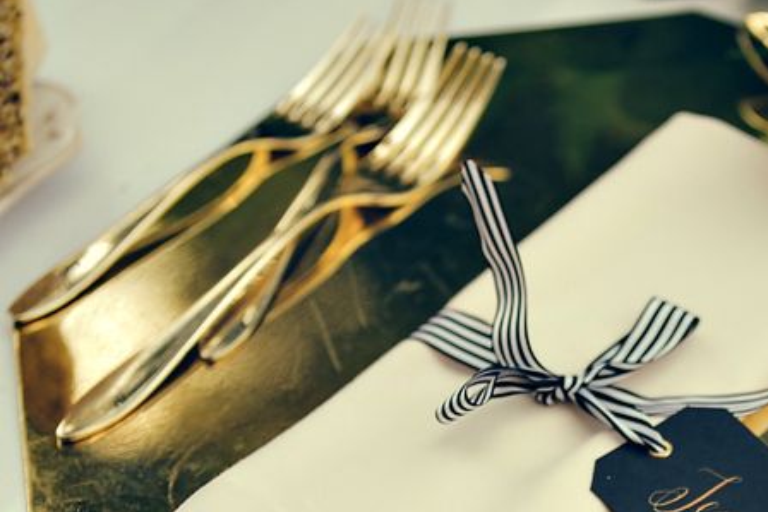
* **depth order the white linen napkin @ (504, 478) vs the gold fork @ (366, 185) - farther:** the gold fork
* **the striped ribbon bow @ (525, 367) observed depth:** 63.8 cm
